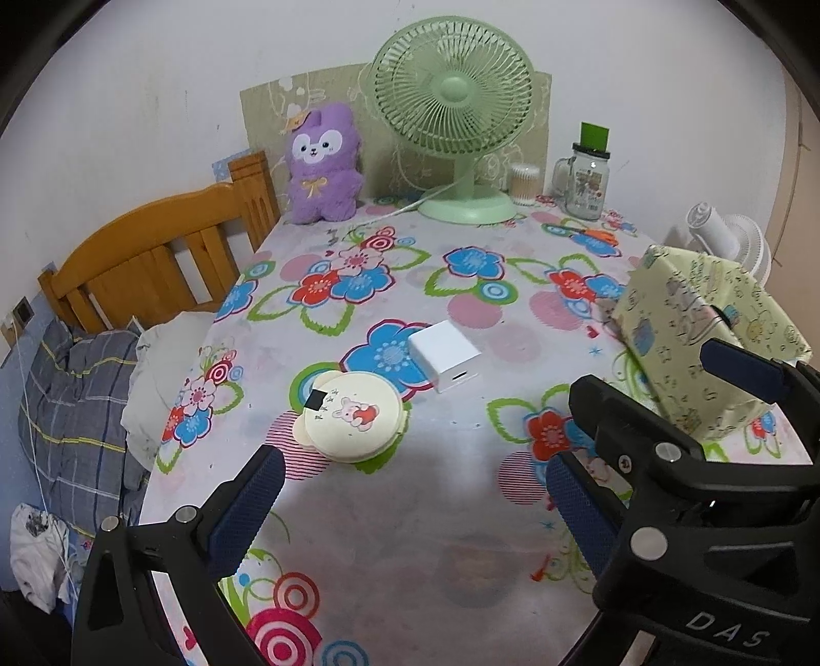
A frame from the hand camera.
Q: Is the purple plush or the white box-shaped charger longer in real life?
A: The purple plush
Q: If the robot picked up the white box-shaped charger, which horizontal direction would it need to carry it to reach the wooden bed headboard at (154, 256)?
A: Left
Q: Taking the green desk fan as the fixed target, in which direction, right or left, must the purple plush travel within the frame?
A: Right
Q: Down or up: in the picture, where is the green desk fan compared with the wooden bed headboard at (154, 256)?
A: Up
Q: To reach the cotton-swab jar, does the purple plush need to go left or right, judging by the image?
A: Right
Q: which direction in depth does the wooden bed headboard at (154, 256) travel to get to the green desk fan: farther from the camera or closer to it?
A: Closer
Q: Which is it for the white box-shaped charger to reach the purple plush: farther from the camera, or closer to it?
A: Farther
